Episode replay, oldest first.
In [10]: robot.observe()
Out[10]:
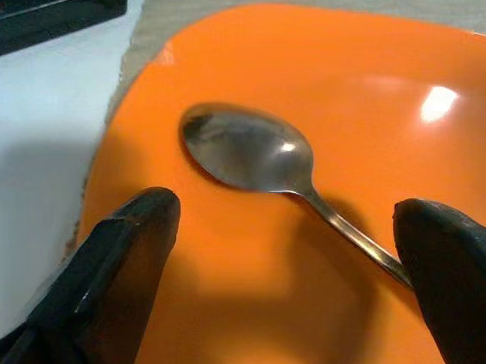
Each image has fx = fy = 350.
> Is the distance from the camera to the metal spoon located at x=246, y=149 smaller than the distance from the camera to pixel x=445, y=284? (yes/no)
No.
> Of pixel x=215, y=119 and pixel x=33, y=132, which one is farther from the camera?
pixel x=33, y=132
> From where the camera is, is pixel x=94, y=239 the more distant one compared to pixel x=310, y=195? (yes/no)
No.
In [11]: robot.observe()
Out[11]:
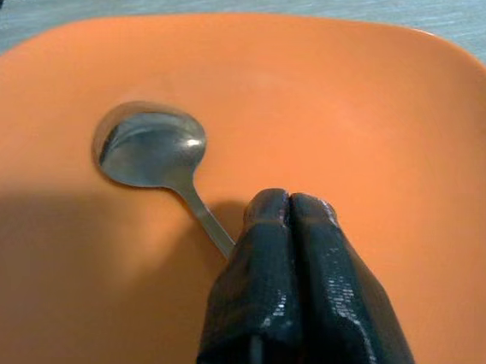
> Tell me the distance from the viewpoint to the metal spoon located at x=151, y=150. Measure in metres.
About 0.132 m.
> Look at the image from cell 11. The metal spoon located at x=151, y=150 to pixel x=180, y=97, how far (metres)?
The distance is about 0.035 m.
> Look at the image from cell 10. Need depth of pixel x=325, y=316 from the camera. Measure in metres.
Its depth is about 0.102 m.
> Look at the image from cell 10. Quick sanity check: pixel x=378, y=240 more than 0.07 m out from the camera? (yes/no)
Yes.
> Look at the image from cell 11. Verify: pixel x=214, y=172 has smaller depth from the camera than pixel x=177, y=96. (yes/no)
Yes.
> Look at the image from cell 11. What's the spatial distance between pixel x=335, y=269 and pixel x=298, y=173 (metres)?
0.069 m or so.
